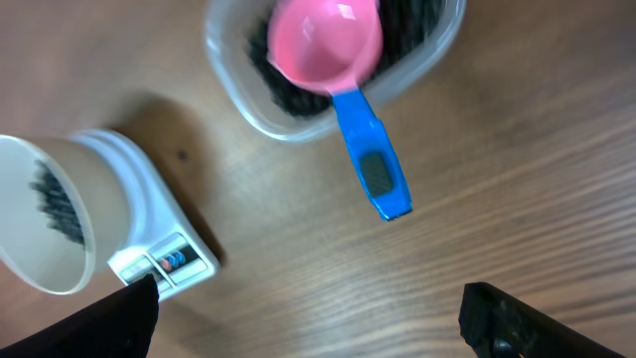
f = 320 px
The left/right gap between the gripper fingers and the scale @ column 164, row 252 measures seven inches to the left.
Straight-line range from the fingertips to the pink scoop: seven inches.
Along the gripper's pointing direction, the scale lies ahead of the fingertips by nine inches.
